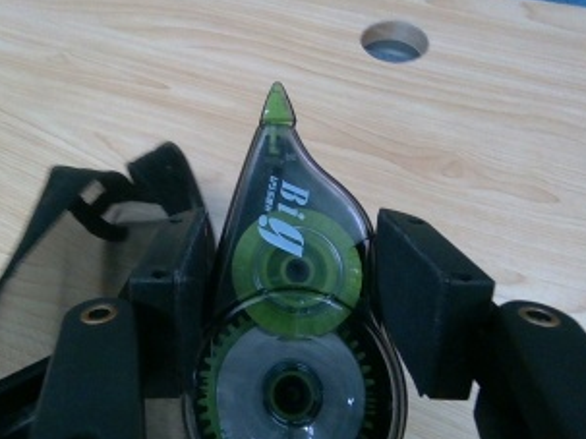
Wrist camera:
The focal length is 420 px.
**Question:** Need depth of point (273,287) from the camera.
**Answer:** approx. 8.3 cm

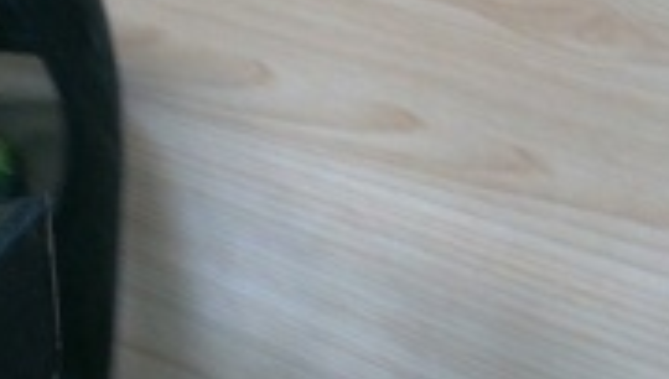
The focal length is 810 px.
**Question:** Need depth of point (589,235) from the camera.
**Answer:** approx. 21.8 cm

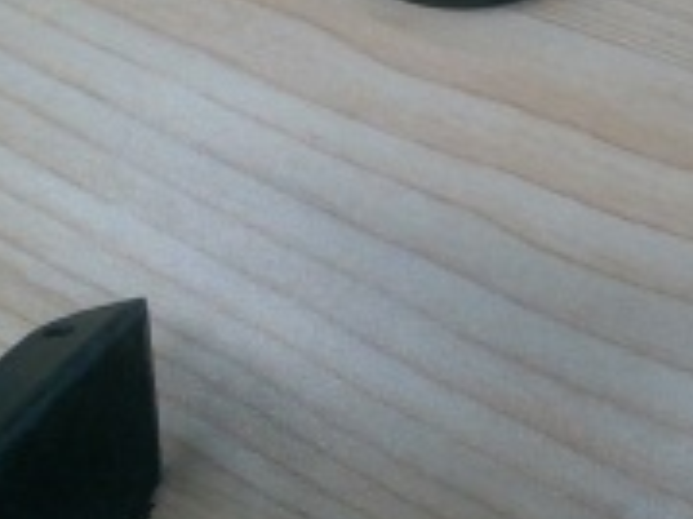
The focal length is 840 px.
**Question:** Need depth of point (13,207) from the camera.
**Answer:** approx. 12.5 cm

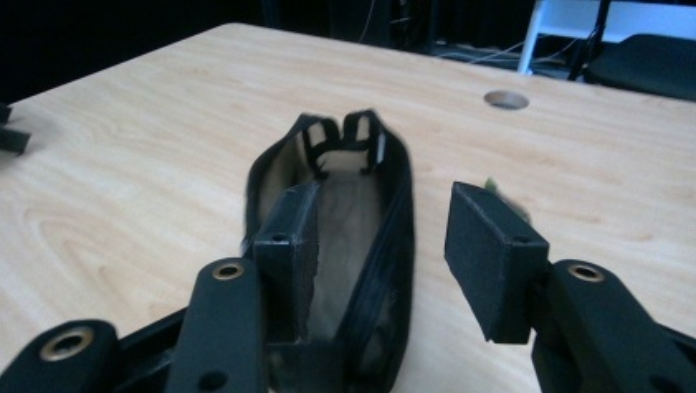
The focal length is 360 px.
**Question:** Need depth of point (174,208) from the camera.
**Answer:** approx. 30.0 cm

